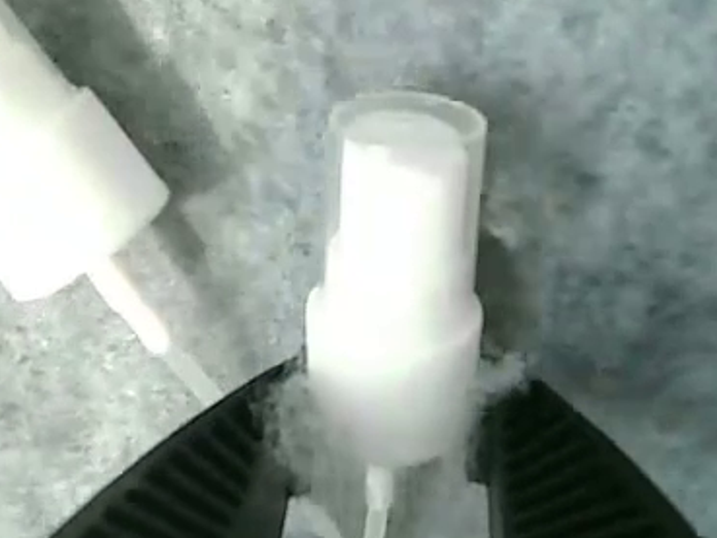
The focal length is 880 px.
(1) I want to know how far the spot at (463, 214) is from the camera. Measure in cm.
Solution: 10.3
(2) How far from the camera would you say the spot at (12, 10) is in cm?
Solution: 11.6
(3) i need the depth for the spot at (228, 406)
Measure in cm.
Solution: 11.8
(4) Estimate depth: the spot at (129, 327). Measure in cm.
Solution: 13.3
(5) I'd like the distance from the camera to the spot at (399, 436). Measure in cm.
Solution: 11.2
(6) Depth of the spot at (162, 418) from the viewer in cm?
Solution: 13.9
